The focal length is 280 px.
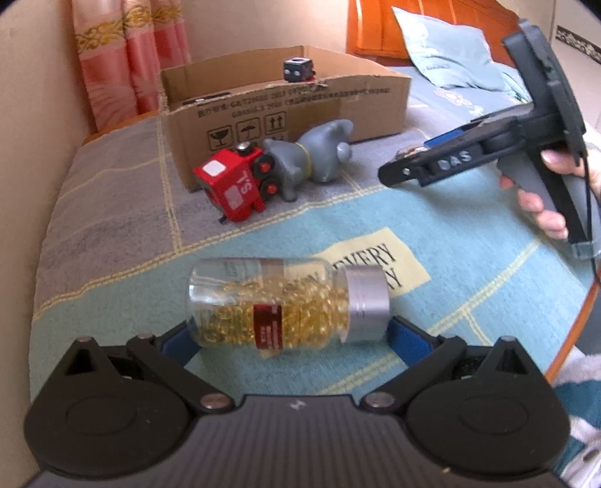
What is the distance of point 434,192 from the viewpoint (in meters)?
0.23

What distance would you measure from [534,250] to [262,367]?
0.805 ft

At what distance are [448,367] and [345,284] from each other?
0.06m

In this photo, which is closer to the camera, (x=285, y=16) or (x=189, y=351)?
(x=189, y=351)

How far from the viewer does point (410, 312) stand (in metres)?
0.16

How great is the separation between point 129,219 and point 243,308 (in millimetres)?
157

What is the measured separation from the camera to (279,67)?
15.57 inches

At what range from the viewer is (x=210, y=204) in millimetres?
217

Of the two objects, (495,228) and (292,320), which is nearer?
(292,320)

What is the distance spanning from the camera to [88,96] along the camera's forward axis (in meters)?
0.38

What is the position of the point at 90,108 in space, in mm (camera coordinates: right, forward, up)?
(-420, 394, 292)

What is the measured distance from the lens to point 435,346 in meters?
0.09

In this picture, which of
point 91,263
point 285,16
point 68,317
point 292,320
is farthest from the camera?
point 285,16

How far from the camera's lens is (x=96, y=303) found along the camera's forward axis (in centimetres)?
15.7

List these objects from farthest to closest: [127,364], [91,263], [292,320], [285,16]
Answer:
1. [285,16]
2. [91,263]
3. [292,320]
4. [127,364]

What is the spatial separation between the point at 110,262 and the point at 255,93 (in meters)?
0.17

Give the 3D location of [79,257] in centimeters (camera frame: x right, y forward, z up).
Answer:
(-17.9, 17.9, -0.4)

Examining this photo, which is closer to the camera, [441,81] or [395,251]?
[395,251]

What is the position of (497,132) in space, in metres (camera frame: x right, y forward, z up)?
(0.121, 0.125, 0.072)

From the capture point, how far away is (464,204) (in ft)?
0.72

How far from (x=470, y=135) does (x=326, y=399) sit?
0.562 feet

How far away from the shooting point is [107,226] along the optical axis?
0.648ft

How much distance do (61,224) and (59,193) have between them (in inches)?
3.03
